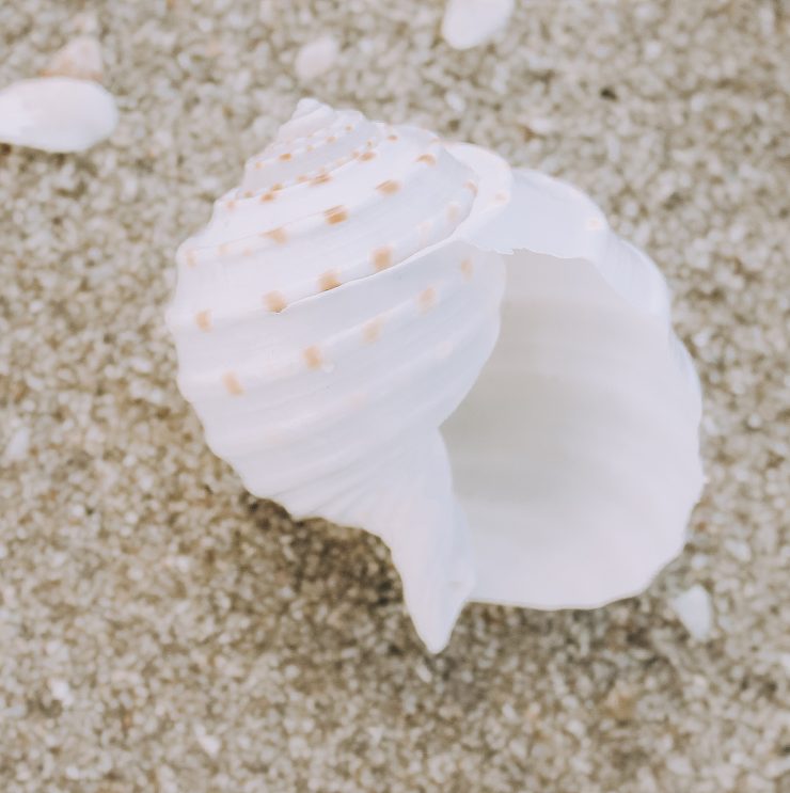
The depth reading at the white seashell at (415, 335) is 4 inches.
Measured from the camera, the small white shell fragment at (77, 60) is 5 inches away.
